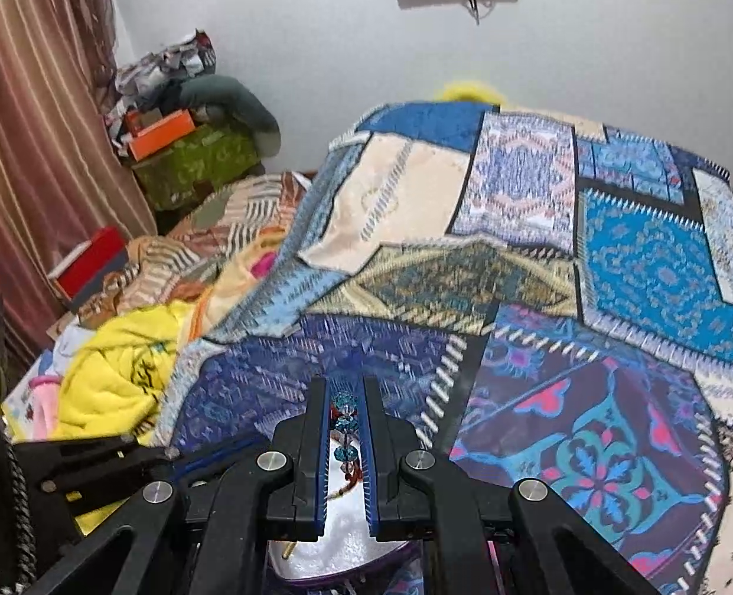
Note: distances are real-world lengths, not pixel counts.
est. distance the spot at (377, 173) to the spot at (465, 87) ... 0.89 meters
Distance (the spot at (55, 275), the spot at (267, 314)) ... 0.98 meters
the spot at (466, 353) z distance from camera ... 0.23 meters
farther one between the spot at (255, 46) and the spot at (55, 275) ... the spot at (255, 46)
line length the spot at (255, 46) to the spot at (466, 353) ... 1.62 meters
the spot at (465, 87) compared to the spot at (267, 314), nearer ... the spot at (267, 314)
